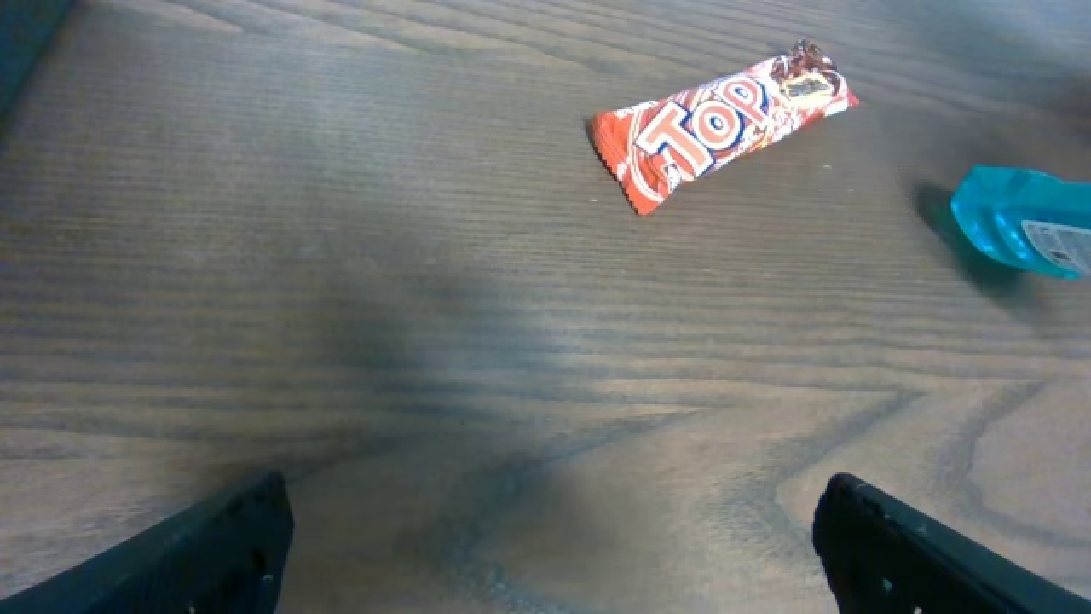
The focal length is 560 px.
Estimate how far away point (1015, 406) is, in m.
0.258
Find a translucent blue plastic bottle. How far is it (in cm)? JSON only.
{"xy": [1020, 210], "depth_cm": 26.2}
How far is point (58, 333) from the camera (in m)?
0.167
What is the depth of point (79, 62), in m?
0.211
